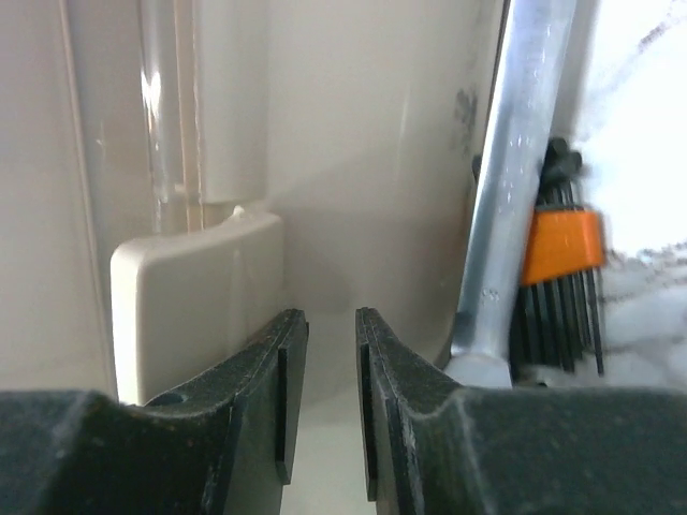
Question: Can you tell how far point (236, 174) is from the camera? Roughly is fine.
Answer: 13 cm

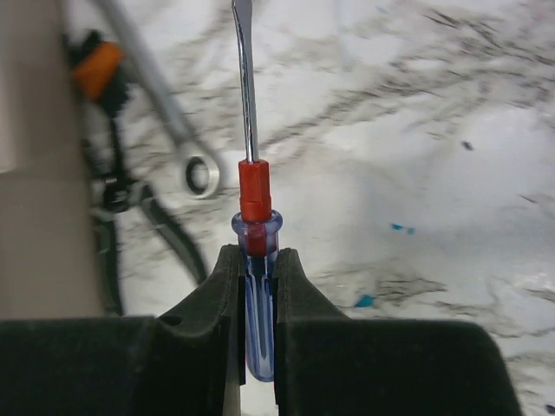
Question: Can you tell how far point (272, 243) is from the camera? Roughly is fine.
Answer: 13 cm

